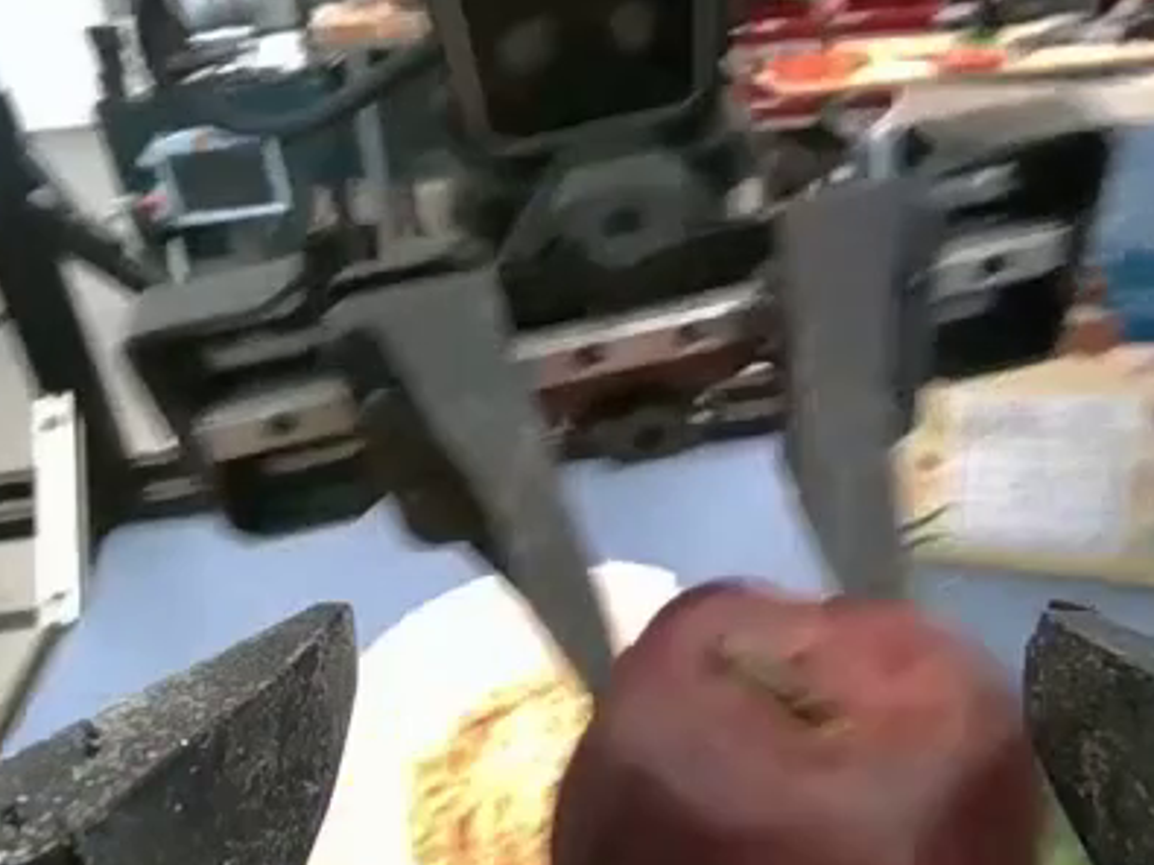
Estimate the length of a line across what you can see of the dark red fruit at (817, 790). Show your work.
Physical size ≈ 5.1 cm
Opposite edges: (562, 790), (1038, 790)
Size in pixels = 1038 - 562 = 476 px
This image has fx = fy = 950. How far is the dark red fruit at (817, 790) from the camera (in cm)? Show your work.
Distance = focal length · physical size / size in pixels = 950 · 5.1 / 476 = 10.2 cm
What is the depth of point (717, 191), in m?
0.172
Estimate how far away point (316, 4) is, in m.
2.473
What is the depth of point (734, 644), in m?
0.108
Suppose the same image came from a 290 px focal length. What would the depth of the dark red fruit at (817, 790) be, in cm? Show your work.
Distance = focal length · physical size / size in pixels = 290 · 5.1 / 476 = 3.1 cm
